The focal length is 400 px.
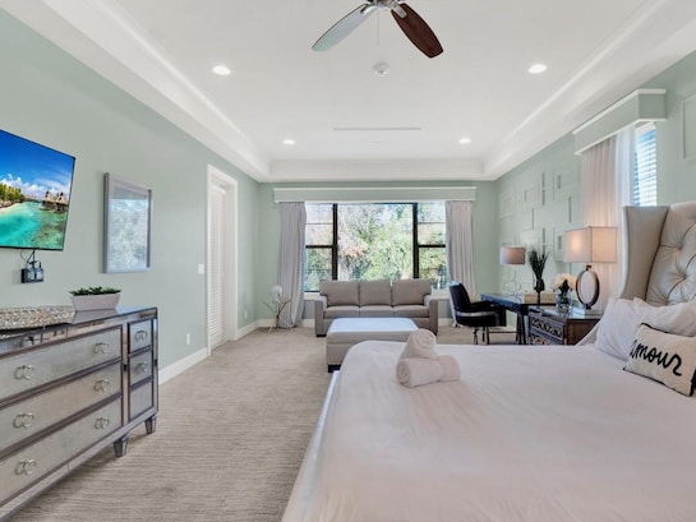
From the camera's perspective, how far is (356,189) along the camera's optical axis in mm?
6882

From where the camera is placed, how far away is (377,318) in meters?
5.35

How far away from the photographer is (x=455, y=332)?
6.11m

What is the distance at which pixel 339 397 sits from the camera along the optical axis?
165cm

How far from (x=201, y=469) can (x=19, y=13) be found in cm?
272

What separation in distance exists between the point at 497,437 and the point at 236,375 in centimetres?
342

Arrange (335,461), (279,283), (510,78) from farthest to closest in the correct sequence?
(279,283) > (510,78) > (335,461)

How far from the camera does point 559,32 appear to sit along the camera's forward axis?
2.73 metres

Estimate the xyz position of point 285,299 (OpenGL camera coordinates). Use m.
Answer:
(-1.06, -0.65, -6.92)

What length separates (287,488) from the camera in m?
2.13

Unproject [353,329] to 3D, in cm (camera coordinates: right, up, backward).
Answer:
(6, -74, -432)

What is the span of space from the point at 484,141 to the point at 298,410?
14.1 ft

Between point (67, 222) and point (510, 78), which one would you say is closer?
point (67, 222)

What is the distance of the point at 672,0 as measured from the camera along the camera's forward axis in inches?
87.4

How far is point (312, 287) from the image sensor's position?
720 cm

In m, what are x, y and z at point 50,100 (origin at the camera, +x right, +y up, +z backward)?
(-1.86, 1.01, -2.58)

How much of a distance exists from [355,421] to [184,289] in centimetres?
354

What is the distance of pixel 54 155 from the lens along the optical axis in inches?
100

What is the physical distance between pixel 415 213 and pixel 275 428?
5.05m

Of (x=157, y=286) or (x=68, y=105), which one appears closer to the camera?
(x=68, y=105)

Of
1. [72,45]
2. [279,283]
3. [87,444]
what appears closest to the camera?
[87,444]

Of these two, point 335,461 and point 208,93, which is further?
point 208,93

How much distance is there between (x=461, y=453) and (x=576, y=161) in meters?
3.92
